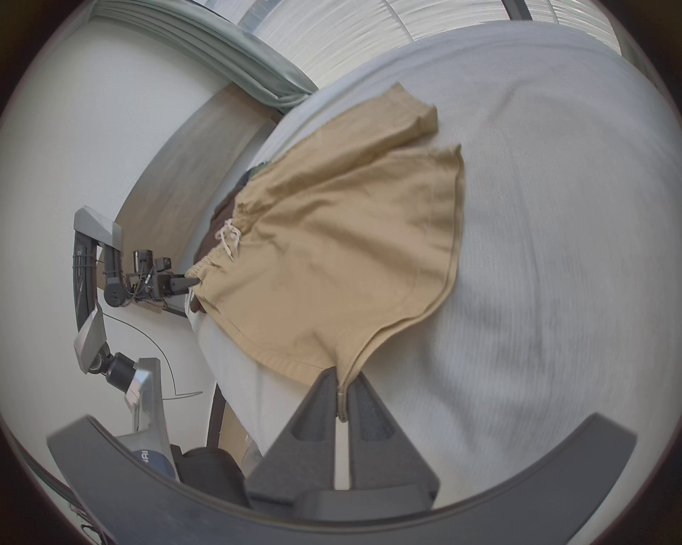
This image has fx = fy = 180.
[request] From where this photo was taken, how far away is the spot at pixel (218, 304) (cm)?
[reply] 27.8 cm
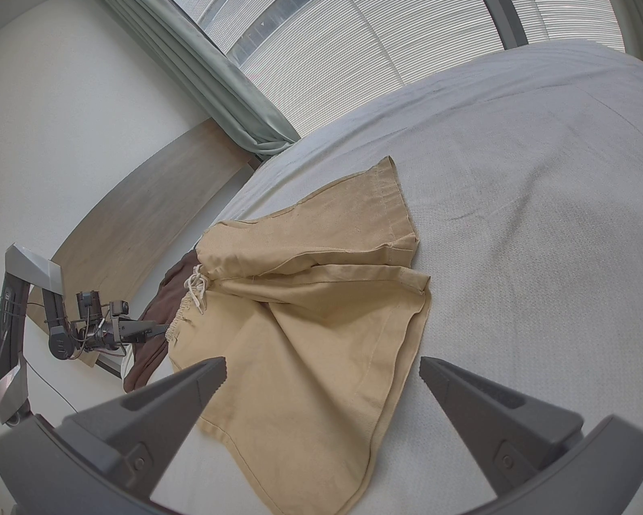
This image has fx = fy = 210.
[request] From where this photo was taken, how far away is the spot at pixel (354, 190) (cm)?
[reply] 30.1 cm
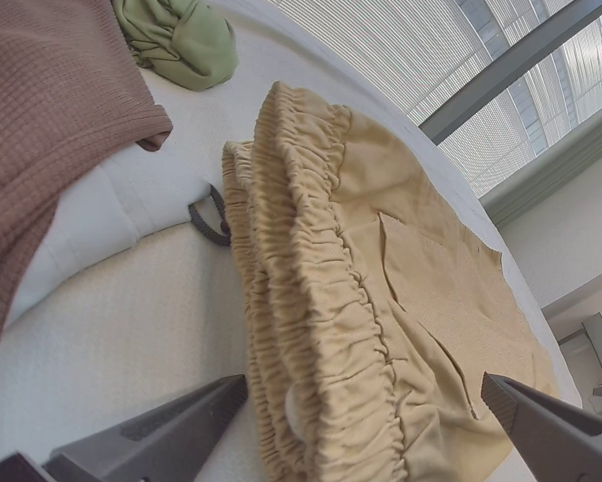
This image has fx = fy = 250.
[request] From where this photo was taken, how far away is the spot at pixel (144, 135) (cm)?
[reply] 9.1 cm
